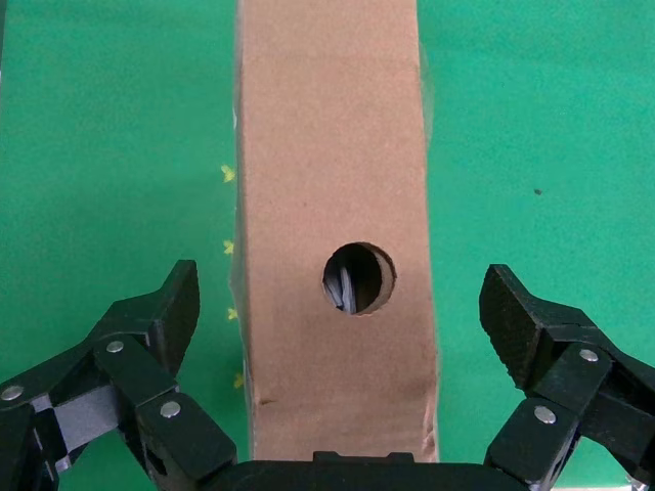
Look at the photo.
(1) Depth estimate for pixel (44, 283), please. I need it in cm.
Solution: about 33.7cm
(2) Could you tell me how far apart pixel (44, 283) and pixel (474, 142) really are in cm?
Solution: about 37.2cm
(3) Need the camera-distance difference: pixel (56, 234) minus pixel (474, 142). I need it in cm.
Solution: about -5.3cm
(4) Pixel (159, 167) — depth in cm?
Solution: about 35.6cm
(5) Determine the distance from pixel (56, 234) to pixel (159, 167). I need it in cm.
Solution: about 9.5cm
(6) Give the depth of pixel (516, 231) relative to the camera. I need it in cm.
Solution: about 39.2cm
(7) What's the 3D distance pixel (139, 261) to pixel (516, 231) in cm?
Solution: about 31.7cm
